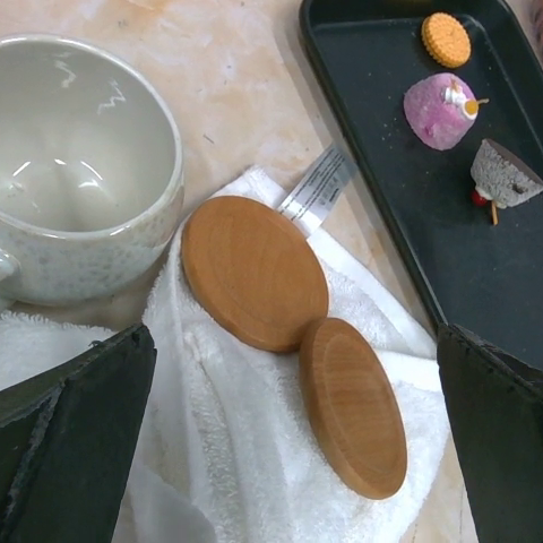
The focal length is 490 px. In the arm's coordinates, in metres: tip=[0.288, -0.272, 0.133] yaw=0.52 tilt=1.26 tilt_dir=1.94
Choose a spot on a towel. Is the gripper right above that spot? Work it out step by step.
Towel: at (215, 476)
Going straight down, the gripper lands at: (235, 361)
Offset right in the image ≈ -0.011 m
Offset up in the image ≈ -0.041 m
Image right, in the arm's axes = (cos(yaw), sin(yaw)) = (cos(0.52), sin(0.52)) = (0.868, 0.497)
Image up, in the arm's axes = (-sin(yaw), cos(yaw)) = (-0.497, 0.868)
Move = offset right * image right + offset up * image up = -0.011 * (0.868, 0.497) + (-0.041) * (-0.497, 0.868) = (0.011, -0.041) m
Target = tip + move = (0.288, -0.272) + (0.011, -0.041) = (0.299, -0.313) m
Length of the move = sqrt(0.011^2 + (-0.041)^2) = 0.042 m
Lined up (within 0.02 m)? 0.042 >= 0.02, so no
